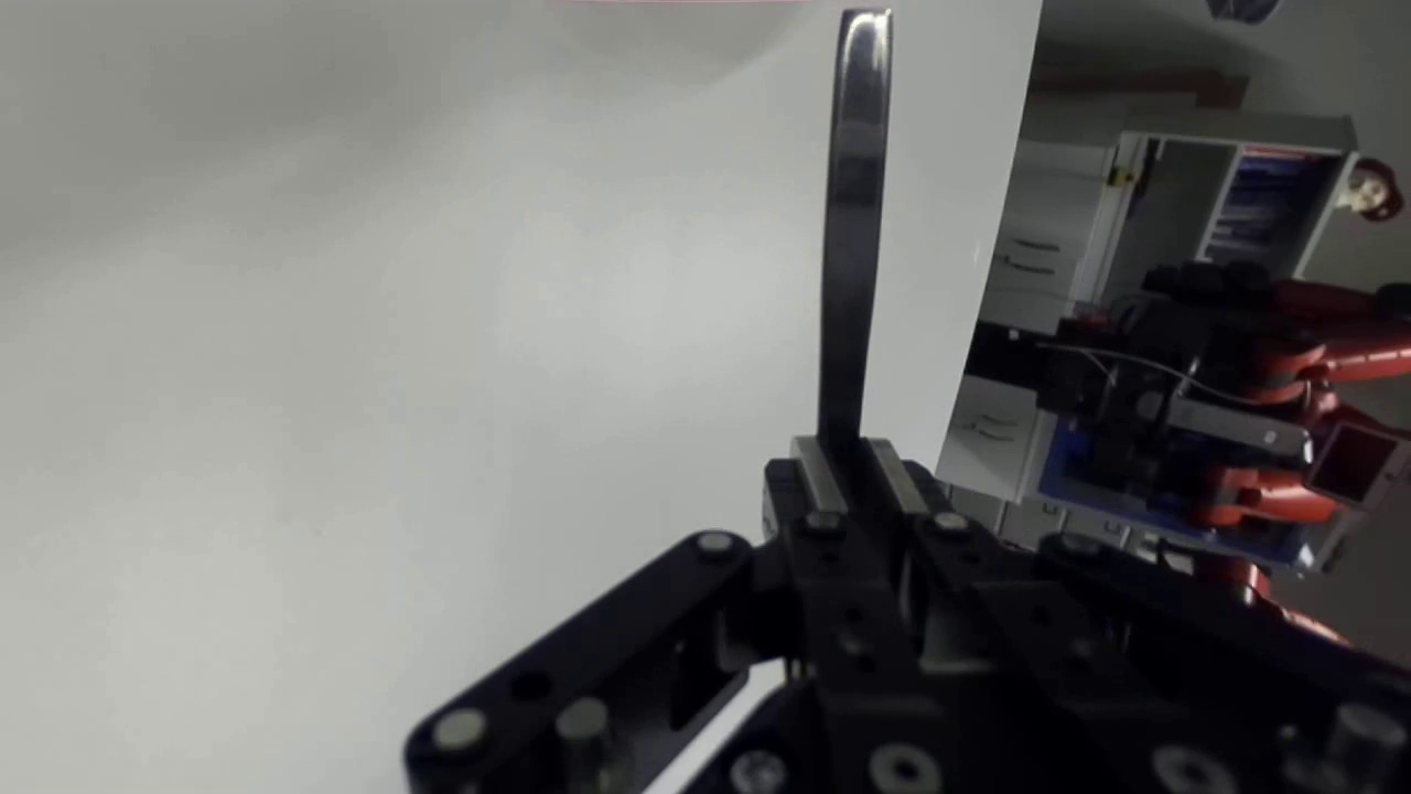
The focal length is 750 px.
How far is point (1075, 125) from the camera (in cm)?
288.0
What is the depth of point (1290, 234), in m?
2.694
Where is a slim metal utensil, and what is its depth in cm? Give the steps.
Position in the image: (857, 210)
Edge pixels: (823, 239), (878, 243)
Size in the image = sqrt((878 - 823)^2 + (243 - 239)^2) = 55 px
Physical size: about 1.1 cm
Distance from the camera = focal length * physical size / size in the image = 750 * 1.1 / 55 = 15.0 cm
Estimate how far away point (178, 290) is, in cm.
11.9
